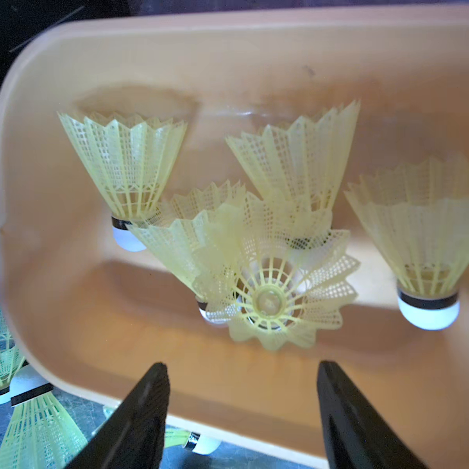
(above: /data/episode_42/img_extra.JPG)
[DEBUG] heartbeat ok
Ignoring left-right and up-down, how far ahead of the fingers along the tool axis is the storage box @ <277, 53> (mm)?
67
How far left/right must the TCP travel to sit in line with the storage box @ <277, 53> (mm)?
right: 14
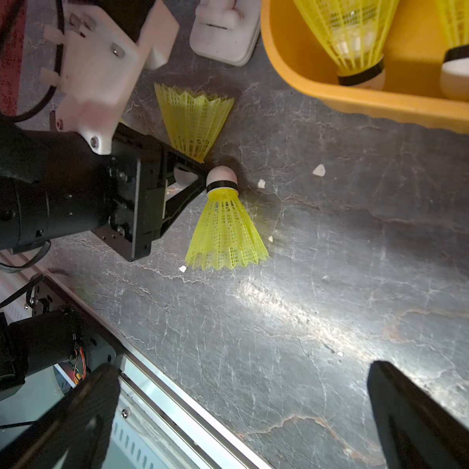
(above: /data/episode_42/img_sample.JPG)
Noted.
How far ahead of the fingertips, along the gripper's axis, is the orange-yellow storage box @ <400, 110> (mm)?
64
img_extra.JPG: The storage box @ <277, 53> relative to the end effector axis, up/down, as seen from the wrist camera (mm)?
up: 100
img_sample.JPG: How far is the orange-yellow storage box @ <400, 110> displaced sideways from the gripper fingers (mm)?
right: 68
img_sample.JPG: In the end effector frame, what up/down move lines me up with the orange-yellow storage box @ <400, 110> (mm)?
up: 80
